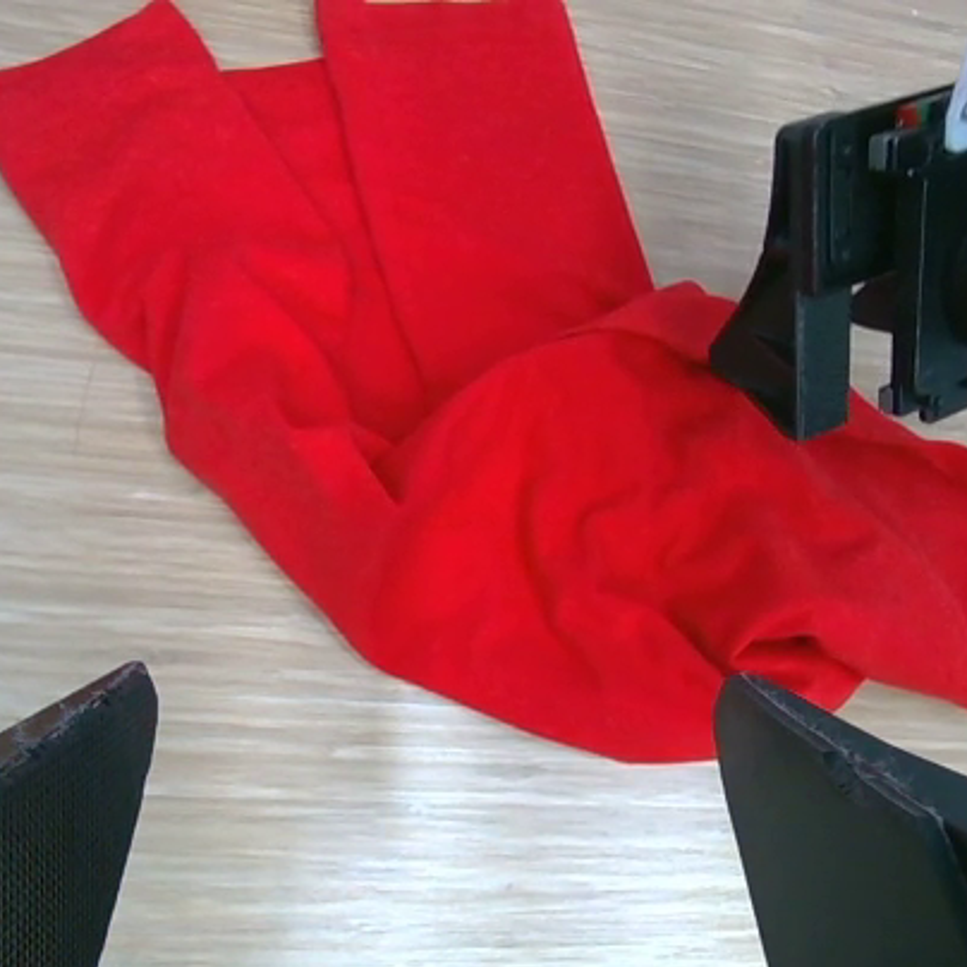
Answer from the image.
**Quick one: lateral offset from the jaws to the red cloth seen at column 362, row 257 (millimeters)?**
Left 38 mm

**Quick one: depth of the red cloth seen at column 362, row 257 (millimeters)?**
Roughly 405 mm

